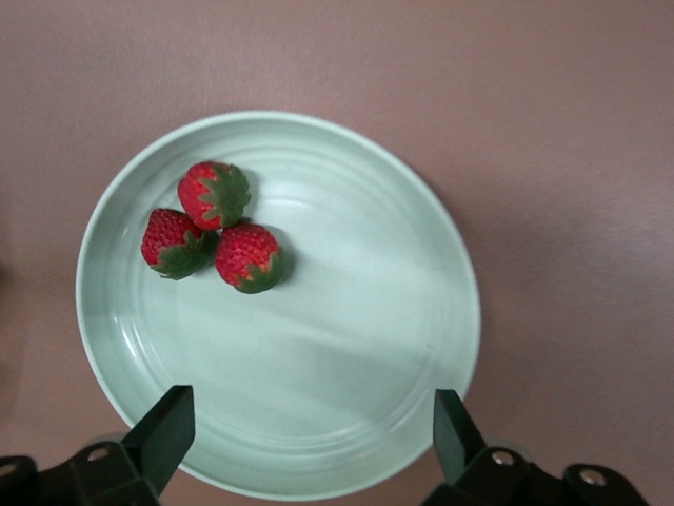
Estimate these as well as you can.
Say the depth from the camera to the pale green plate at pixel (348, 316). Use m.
Its depth is about 0.215 m.
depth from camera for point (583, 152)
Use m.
I'd estimate 0.188 m.
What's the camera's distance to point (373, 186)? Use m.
0.192 m from the camera.
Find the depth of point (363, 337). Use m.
0.216 m from the camera.
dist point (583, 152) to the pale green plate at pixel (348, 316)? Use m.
That's roughly 0.138 m.
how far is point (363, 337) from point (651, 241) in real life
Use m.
Around 0.147 m, point to point.
